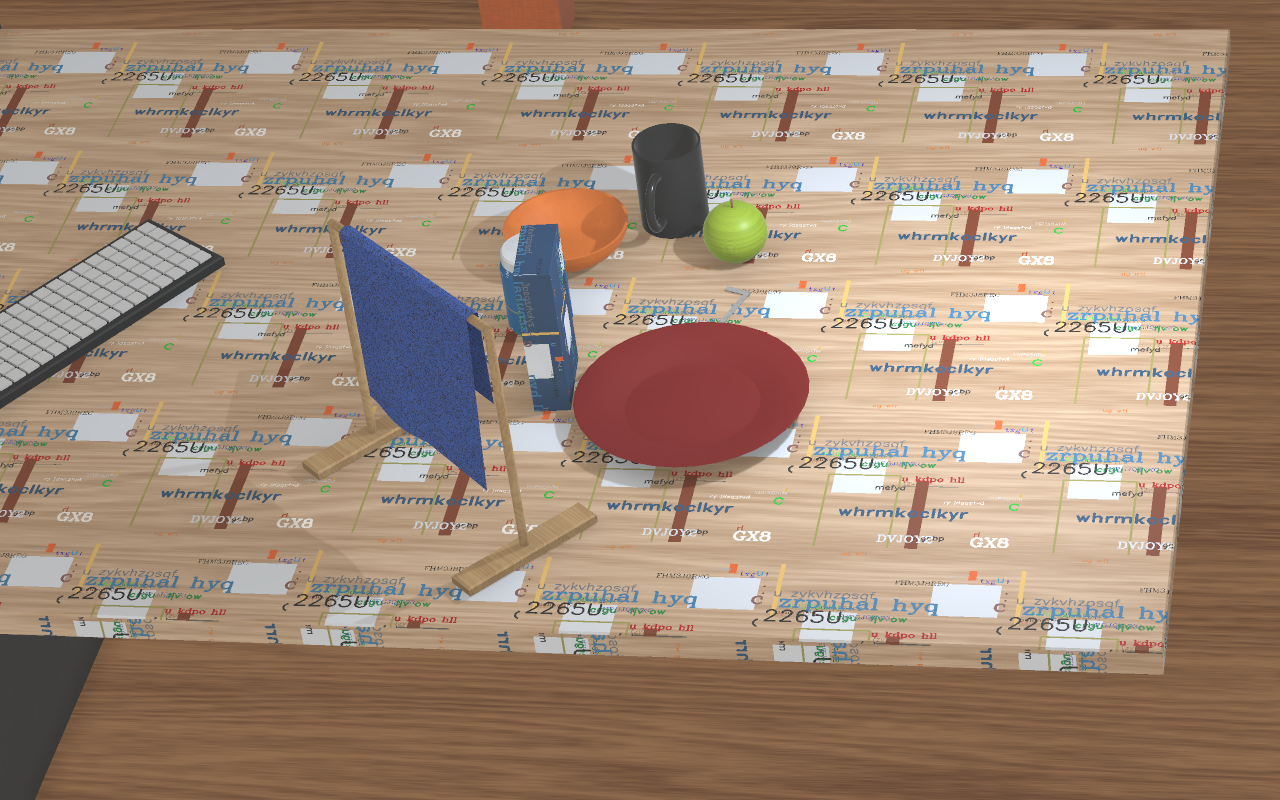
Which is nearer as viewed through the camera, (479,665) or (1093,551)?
(1093,551)

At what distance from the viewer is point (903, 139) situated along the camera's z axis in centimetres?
431.8

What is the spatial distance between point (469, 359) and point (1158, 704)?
4.798 feet

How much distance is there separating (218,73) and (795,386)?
1.001 meters

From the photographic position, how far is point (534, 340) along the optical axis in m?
3.935

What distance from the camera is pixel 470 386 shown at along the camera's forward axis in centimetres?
370.6

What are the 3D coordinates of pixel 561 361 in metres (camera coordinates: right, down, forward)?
(-0.081, -0.040, 3.949)

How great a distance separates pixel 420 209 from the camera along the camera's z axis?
14.158 ft

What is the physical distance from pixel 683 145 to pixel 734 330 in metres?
0.282

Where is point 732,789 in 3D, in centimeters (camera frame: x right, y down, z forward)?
(11.6, 48.7, 478.5)

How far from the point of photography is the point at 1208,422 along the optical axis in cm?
525.9

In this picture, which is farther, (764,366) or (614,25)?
(614,25)

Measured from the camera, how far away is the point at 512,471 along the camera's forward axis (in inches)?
147.26

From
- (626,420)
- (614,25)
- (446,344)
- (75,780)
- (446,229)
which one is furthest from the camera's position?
(614,25)

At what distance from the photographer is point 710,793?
478.4 cm

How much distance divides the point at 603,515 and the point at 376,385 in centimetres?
26.9

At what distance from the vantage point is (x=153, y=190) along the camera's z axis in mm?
4408
